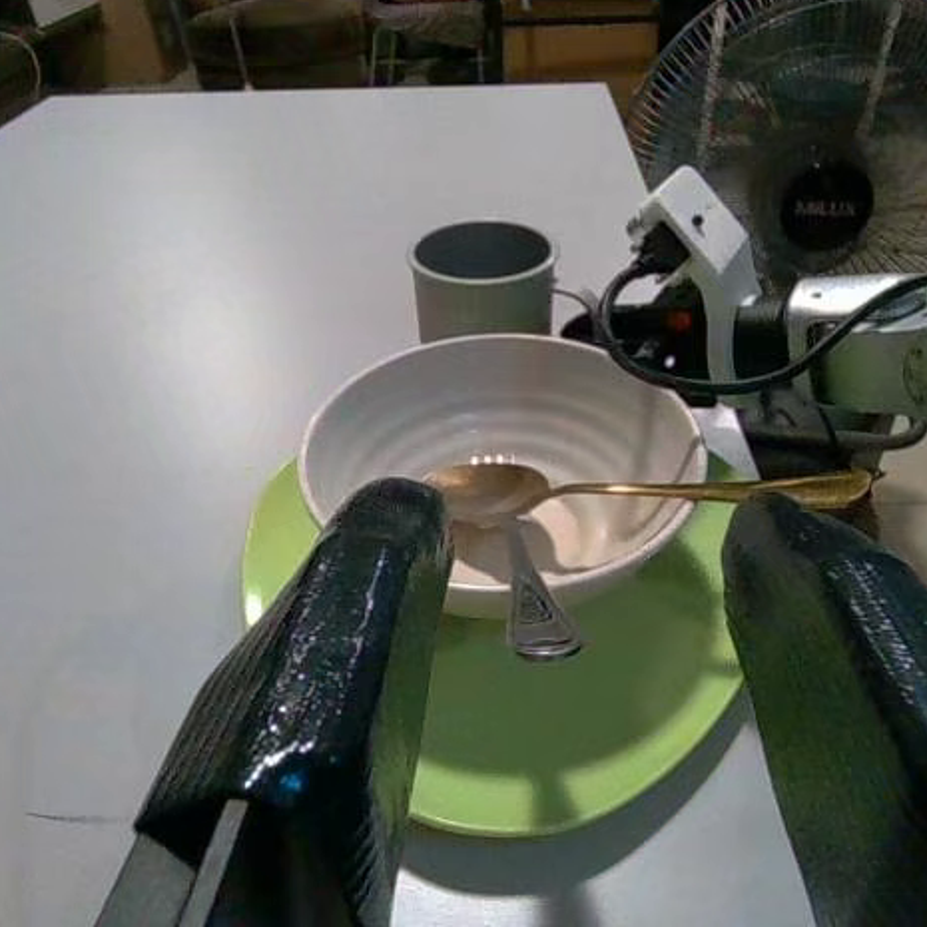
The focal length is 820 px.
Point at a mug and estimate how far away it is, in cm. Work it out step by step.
Position in the image: (497, 284)
Edges: (415, 283), (552, 274)
Size in pixels = sqrt((552 - 415)^2 + (283 - 274)^2) = 137 px
True size ≈ 6.5 cm
Distance = focal length * true size / size in pixels = 820 * 6.5 / 137 = 38.9 cm
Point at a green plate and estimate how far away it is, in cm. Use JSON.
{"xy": [533, 748], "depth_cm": 26.5}
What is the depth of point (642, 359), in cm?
35.4
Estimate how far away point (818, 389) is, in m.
0.343
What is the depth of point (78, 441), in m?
0.401
